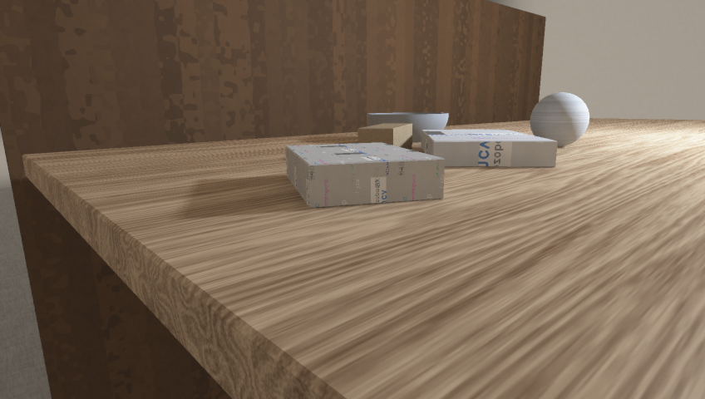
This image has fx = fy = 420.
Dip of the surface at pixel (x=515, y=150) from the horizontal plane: 90 degrees
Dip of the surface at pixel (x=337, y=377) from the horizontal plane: 0 degrees
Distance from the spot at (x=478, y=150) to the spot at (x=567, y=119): 0.212 m
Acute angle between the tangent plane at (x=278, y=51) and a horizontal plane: 90 degrees
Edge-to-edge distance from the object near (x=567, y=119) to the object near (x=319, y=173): 0.285 m
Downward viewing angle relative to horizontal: 13 degrees
